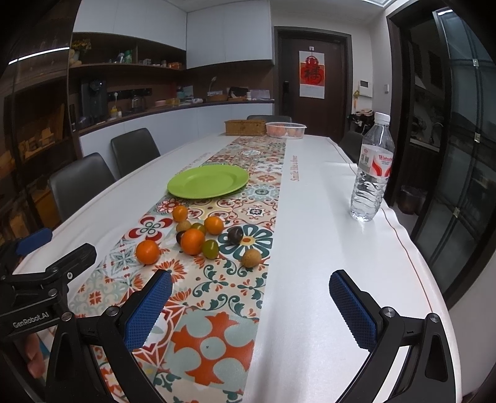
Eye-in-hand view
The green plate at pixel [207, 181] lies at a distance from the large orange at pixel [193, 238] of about 27.9 centimetres.
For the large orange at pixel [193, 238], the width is 3.4 centimetres.
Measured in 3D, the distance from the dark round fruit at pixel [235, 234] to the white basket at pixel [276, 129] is 96.3 centimetres.
